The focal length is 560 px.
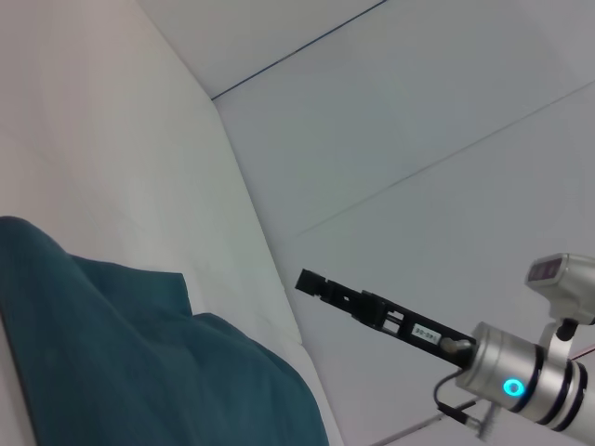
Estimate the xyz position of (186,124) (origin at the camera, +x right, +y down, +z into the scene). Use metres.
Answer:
(-0.158, -0.154, 0.857)

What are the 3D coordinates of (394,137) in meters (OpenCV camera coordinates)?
(0.180, -0.156, 0.987)

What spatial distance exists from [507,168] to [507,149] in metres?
0.034

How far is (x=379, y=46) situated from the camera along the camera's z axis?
1065mm

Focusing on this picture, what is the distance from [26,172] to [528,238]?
70.1 cm

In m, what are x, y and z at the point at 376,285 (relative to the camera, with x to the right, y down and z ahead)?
(0.136, 0.095, 0.906)

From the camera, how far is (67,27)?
58.2 centimetres

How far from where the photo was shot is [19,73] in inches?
17.18

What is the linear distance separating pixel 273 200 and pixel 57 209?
26.25 inches

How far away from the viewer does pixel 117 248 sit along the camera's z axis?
1.465 ft

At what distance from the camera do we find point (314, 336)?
0.914 metres

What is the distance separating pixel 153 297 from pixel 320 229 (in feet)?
1.815

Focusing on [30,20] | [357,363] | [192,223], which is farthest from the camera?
[357,363]

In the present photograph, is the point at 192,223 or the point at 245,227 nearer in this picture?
the point at 192,223

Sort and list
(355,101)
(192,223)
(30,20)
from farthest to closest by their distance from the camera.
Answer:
(355,101) > (192,223) > (30,20)

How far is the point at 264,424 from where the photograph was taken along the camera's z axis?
39.9cm

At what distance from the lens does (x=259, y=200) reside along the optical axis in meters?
1.054

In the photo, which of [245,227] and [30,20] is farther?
[245,227]

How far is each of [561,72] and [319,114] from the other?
0.411m

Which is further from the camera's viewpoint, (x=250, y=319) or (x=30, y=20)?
(x=250, y=319)

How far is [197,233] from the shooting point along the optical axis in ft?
2.150

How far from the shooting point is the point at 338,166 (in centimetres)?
101.3

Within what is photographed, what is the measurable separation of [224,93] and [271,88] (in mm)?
104
